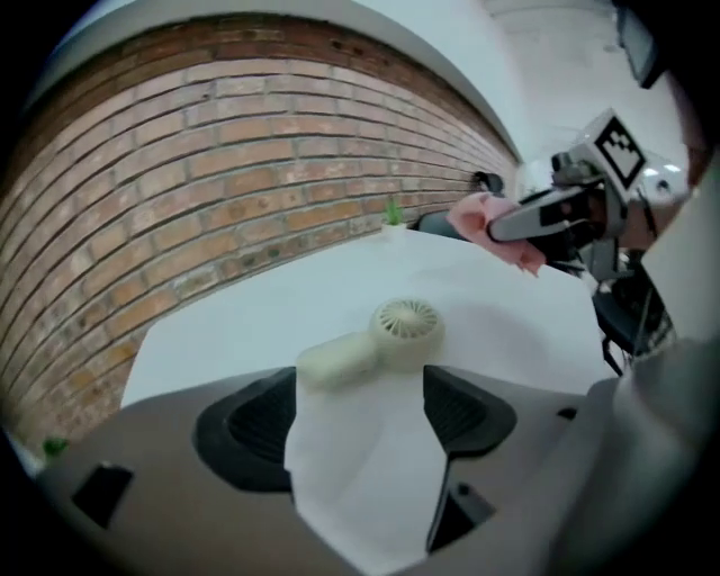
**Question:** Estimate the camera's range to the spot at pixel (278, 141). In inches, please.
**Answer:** Looks like 11.5 inches.

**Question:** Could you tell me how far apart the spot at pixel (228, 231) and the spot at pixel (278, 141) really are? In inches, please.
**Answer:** roughly 9.2 inches

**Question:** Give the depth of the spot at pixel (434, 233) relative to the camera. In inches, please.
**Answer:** About 25.9 inches.

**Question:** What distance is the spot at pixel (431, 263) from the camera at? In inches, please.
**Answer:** 13.1 inches from the camera.

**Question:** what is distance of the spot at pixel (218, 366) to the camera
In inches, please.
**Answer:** Estimated at 6.4 inches.

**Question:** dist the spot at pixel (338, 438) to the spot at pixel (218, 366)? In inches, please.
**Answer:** Close to 6.8 inches.

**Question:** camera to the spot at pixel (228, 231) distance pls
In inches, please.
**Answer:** Roughly 12.0 inches.

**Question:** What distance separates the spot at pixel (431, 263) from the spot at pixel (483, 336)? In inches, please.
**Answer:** Just about 7.8 inches.

